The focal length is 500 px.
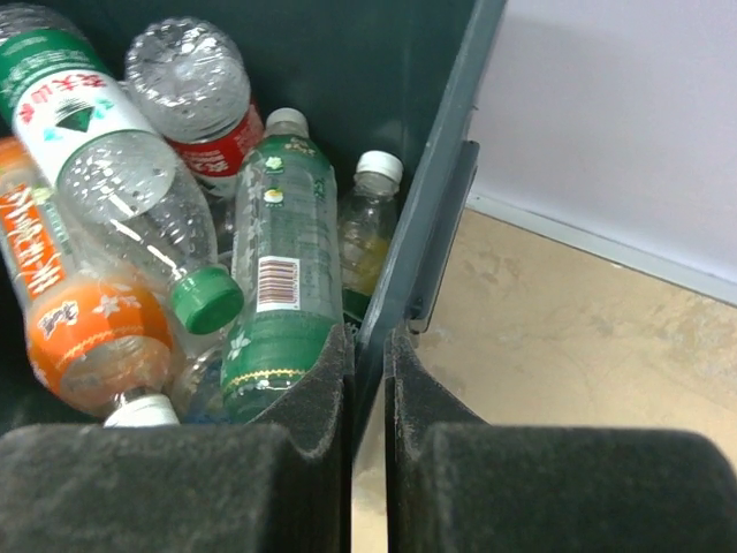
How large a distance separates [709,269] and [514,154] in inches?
9.20

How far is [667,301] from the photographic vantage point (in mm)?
484

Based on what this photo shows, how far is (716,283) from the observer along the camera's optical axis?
1.602 feet

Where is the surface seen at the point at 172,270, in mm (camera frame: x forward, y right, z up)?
(221, -87, 3)

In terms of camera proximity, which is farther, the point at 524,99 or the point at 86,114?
the point at 524,99

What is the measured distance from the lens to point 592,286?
499 mm

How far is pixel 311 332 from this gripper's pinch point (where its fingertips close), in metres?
0.069

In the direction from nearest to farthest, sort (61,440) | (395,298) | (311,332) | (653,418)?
(61,440), (395,298), (311,332), (653,418)

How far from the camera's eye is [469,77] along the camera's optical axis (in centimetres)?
17.1

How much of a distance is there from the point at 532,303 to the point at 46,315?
414 millimetres

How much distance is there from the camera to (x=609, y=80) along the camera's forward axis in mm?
358

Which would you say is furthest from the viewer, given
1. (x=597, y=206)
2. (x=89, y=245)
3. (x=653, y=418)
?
(x=597, y=206)

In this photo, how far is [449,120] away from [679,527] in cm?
15.2

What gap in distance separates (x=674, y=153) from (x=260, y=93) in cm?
32.4

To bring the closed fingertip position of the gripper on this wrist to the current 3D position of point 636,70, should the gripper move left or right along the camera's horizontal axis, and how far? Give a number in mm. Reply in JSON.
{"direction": "right", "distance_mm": 185}

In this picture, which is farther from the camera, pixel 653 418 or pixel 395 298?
pixel 653 418

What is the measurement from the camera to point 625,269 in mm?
501

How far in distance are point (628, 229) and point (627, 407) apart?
7.12 inches

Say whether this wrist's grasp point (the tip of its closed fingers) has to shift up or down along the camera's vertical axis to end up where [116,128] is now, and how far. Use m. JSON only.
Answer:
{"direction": "up", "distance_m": 0.089}

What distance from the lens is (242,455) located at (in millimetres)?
34

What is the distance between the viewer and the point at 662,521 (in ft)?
0.099

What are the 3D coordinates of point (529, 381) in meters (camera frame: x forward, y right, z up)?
(0.471, 0.153, -0.101)

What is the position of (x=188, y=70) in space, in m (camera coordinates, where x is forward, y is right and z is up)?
(0.263, -0.095, 0.108)

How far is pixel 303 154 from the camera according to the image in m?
0.278

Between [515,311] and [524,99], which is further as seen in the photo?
[515,311]

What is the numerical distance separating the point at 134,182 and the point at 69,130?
4.4 centimetres

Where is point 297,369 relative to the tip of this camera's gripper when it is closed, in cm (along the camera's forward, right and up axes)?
(5.1, -2.9, -2.0)
